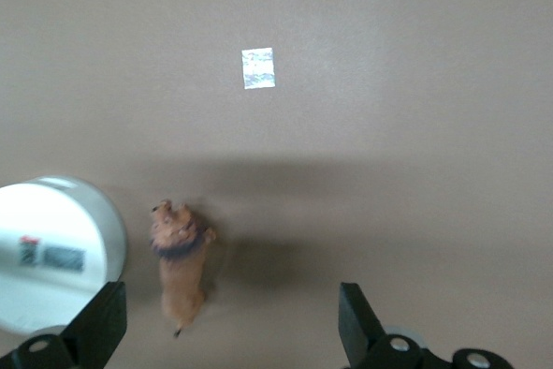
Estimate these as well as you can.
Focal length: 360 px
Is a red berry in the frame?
no
Find the lion statue. Give the pixel, then the depth in cm.
(179, 264), 23.8 cm
